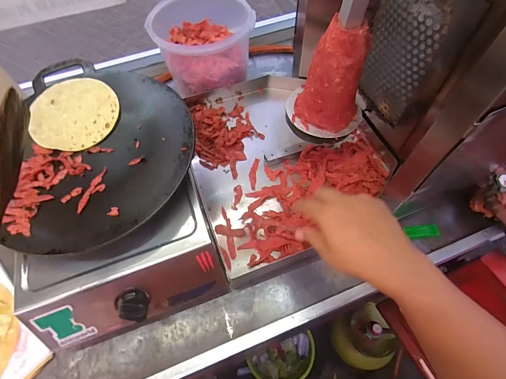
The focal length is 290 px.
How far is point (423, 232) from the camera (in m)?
0.531
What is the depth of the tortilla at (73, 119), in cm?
50.5
